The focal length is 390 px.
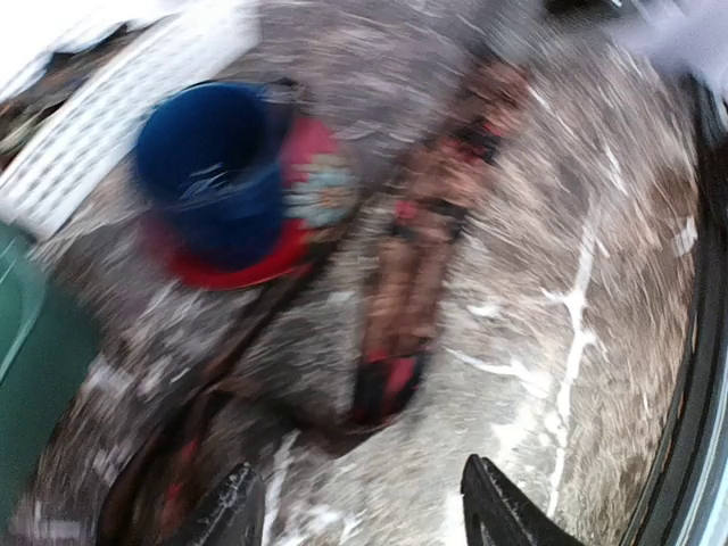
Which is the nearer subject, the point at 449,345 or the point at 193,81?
the point at 449,345

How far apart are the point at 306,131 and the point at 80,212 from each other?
0.662 feet

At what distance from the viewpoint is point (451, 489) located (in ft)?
0.66

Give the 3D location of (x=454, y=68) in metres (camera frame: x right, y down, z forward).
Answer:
(0.096, -0.198, 0.332)

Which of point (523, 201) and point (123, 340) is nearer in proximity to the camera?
point (123, 340)

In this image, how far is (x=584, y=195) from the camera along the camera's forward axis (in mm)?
279

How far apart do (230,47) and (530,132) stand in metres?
0.29

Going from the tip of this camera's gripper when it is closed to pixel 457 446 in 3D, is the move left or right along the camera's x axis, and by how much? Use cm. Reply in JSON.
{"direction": "right", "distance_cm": 5.9}

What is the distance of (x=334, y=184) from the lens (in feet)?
0.85

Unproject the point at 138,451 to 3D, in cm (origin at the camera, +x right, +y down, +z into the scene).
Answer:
(-13.7, 11.1, 20.4)

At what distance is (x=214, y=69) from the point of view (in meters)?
0.33

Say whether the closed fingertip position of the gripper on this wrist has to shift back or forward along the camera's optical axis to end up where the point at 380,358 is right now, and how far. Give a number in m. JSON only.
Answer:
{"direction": "forward", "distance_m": 0.137}

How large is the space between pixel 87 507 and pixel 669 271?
474 millimetres

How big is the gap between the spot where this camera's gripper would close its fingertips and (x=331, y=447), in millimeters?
127

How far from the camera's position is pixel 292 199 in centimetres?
26.4

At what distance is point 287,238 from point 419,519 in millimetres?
192

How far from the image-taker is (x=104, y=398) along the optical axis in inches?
8.47

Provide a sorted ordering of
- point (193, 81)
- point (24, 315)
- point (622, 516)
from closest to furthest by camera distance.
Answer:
point (24, 315)
point (622, 516)
point (193, 81)

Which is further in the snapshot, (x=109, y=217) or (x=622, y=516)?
(x=109, y=217)

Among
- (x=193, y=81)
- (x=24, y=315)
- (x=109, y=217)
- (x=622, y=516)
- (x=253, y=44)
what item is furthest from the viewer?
(x=253, y=44)

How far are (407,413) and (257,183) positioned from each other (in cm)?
15.1

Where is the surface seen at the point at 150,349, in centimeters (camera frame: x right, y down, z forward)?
(-13.3, 4.9, 22.9)

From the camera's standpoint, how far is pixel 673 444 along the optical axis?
20.1 cm

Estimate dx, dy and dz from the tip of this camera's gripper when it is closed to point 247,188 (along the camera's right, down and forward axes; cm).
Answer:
(-5.1, -9.4, 7.9)

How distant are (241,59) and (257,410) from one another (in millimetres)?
321

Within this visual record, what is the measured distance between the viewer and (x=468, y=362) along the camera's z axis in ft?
0.75

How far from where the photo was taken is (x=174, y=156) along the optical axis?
0.22 metres
